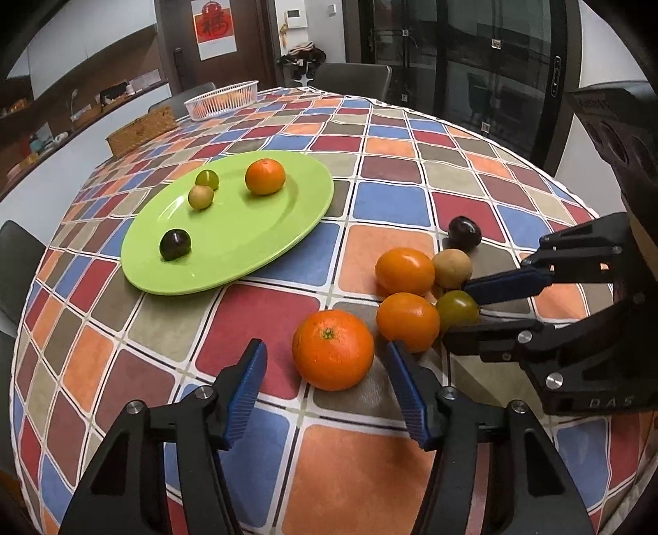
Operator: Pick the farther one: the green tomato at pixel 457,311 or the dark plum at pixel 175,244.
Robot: the dark plum
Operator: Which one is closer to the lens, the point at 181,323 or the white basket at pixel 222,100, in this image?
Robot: the point at 181,323
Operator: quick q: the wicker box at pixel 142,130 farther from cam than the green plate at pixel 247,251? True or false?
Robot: true
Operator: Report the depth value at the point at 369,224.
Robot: about 20.6 centimetres
